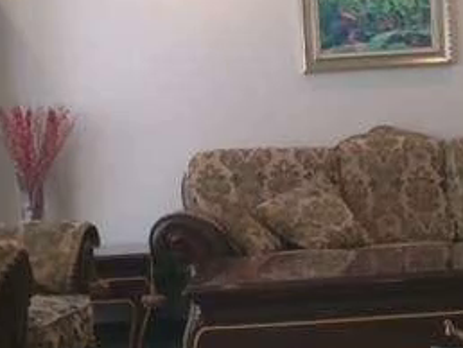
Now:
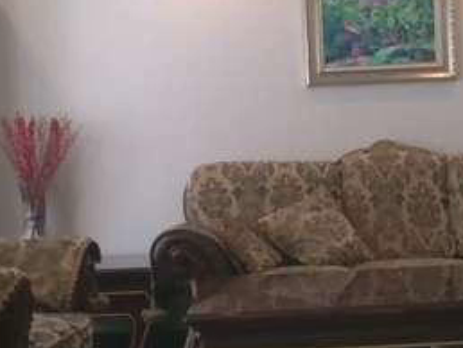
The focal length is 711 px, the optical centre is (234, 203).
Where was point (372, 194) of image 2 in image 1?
[370, 179]
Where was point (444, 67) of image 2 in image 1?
[440, 52]
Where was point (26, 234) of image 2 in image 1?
[24, 220]
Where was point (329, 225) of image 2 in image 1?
[328, 209]
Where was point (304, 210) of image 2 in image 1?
[302, 196]
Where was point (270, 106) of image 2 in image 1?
[267, 94]
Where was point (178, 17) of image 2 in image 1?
[174, 5]
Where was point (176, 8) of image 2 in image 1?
out of view
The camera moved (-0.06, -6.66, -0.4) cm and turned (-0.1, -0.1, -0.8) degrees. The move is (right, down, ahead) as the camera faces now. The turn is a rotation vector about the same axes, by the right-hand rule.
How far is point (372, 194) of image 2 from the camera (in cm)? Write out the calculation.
In image 1: (370, 179)
Lens distortion: small
Without the rotation = (370, 179) rotated by (0.1, 0.1, 0.8) degrees = (372, 180)
Parallax in y = 180 - 194 = -14 px
Pixels from centre = 180 - 203 = -23 px
Depth = (focal length * move down - pixels from centre * move ahead) / parallax = (711 * (-6.66) - (-23) * (-0.4)) / (-14) = (-4735.26 - 9.2) / (-14) = -4744.46 / (-14) = 338.9 cm
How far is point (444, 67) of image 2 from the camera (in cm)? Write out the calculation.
In image 1: (440, 52)
Lens distortion: small
Without the rotation = (440, 52) rotated by (0.1, 0.1, 0.8) degrees = (444, 54)
Parallax in y = 54 - 67 = -13 px
Pixels from centre = 54 - 203 = -149 px
Depth = (focal length * move down - pixels from centre * move ahead) / parallax = (711 * (-6.66) - (-149) * (-0.4)) / (-13) = (-4735.26 - 59.6) / (-13) = -4794.86 / (-13) = 368.8 cm
